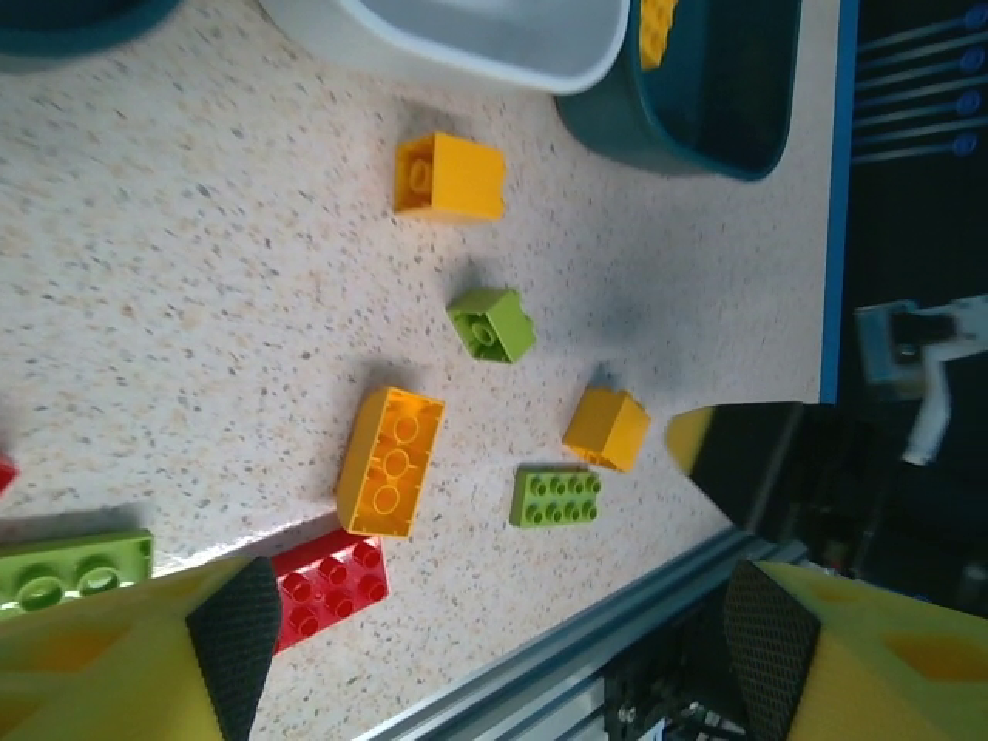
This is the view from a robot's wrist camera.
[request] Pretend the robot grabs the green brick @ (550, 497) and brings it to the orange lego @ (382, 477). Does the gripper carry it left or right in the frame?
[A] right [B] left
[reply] [B]
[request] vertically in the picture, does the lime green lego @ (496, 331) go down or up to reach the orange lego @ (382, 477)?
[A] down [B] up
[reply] [A]
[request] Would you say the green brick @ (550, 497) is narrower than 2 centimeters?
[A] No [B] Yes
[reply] [A]
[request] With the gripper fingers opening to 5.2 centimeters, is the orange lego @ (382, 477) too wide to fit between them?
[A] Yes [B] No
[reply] [B]
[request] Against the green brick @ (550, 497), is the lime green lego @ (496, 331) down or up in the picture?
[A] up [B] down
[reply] [A]
